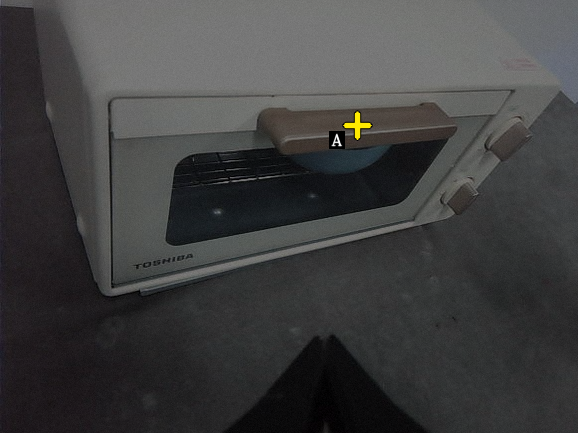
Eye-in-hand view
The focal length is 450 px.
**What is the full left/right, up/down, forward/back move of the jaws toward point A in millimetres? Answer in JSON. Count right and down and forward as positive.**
{"right_mm": 17, "down_mm": -41, "forward_mm": 164}

